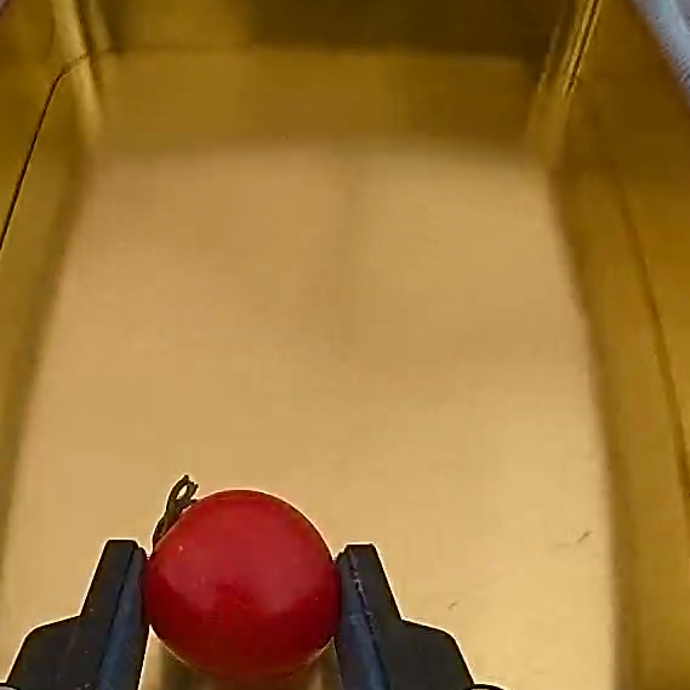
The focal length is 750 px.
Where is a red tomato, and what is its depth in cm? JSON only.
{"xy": [243, 591], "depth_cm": 10.6}
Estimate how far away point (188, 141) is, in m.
0.212
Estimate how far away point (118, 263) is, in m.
0.193
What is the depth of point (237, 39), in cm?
22.4
